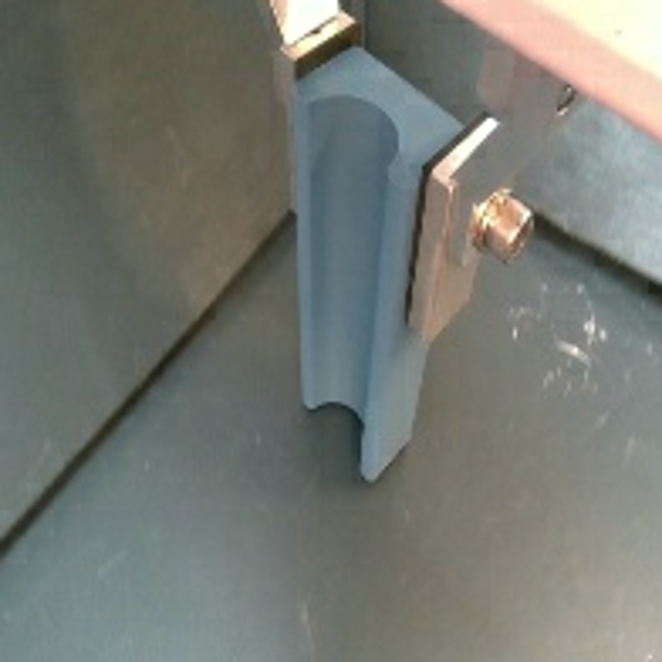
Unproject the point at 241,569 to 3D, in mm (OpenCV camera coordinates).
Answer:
(-30, 60, 175)

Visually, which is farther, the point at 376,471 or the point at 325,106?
the point at 376,471

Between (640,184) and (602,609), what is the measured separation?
0.140m

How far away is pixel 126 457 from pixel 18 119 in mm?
93

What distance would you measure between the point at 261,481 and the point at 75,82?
125 millimetres

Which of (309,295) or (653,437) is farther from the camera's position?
(653,437)

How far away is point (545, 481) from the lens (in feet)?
0.632

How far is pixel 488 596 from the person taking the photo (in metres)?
0.172

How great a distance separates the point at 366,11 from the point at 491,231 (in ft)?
0.674

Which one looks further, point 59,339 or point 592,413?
point 592,413

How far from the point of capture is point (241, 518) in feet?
0.602

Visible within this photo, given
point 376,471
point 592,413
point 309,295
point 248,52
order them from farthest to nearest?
point 248,52 > point 592,413 > point 376,471 > point 309,295

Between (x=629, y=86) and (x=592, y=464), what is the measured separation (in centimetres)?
15.8

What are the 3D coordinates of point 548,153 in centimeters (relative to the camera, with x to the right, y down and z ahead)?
(10.2, -6.2, 24.5)

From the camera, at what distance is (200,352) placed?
8.51 inches

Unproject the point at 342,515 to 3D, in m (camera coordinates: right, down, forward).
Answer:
(0.004, 0.049, 0.185)

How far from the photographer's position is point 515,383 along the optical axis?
0.699 ft

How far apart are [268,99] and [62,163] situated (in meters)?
0.092

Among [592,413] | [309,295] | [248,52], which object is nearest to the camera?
[309,295]

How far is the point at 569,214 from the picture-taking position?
9.53 inches

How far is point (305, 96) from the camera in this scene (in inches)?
5.10

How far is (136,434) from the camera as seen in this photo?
0.198m

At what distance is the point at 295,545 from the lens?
7.05 inches
